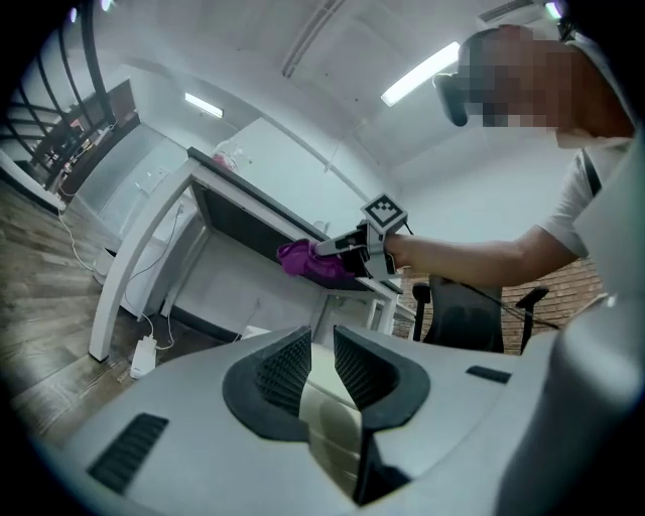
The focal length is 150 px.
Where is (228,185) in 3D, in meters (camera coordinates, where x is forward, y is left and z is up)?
(0.436, 0.318, 0.227)

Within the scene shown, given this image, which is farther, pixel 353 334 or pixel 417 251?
pixel 417 251

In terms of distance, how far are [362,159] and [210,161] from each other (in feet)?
7.853

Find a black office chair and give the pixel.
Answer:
[463,313]

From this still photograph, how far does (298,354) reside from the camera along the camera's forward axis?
0.303 ft

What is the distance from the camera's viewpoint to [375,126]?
192.8 centimetres

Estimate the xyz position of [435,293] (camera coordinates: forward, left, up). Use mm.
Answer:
(899, -775, -277)

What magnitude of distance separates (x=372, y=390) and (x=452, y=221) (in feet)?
7.449

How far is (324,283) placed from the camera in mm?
1283

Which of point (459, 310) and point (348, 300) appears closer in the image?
point (459, 310)

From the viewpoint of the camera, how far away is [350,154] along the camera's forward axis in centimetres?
204.8

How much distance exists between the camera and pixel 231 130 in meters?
2.435

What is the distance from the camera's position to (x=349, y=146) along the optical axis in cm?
207.7

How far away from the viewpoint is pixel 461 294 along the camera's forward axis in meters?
0.786

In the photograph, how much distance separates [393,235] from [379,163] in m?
2.854

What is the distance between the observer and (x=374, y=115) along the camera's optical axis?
5.821 feet

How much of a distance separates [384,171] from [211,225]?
9.174 feet

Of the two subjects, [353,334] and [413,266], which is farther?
[413,266]

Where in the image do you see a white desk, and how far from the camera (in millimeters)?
(253,207), 479 millimeters
